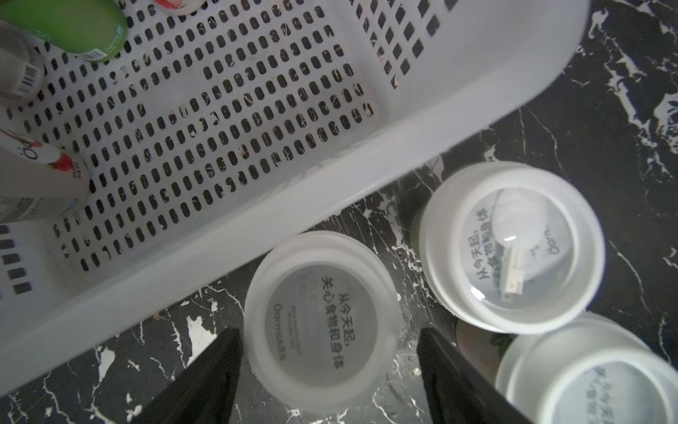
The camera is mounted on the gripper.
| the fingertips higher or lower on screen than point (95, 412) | higher |
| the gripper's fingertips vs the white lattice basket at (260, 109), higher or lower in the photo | lower |
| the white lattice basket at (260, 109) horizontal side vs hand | left |
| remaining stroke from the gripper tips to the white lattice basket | 12 centimetres |
